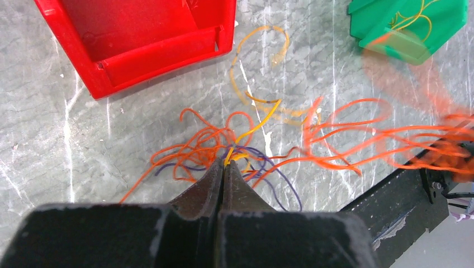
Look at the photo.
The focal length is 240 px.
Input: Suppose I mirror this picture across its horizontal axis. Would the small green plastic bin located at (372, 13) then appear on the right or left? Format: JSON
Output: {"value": "right"}
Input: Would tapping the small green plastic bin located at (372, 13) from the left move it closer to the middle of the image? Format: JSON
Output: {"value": "no"}
